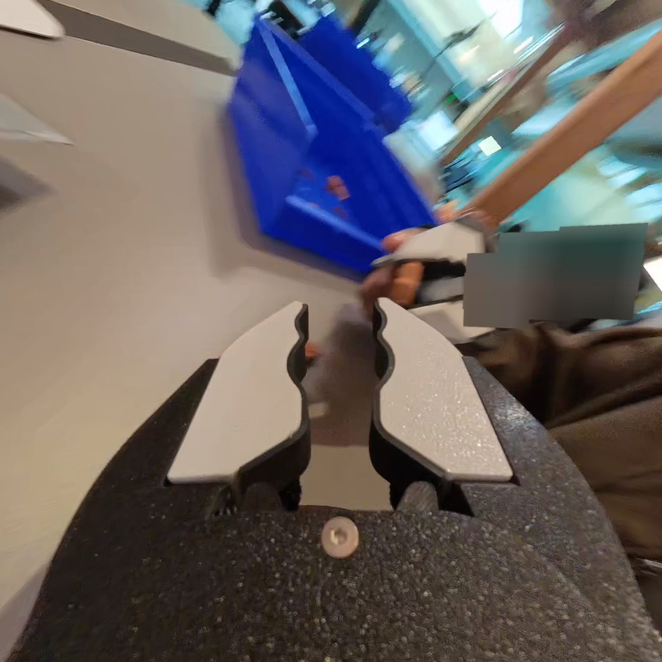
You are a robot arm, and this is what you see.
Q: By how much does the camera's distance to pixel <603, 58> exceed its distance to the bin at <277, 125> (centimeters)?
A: 295.7 centimeters
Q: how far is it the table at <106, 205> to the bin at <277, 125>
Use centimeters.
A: 16.4 centimeters
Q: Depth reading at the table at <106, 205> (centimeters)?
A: 20.5 centimeters
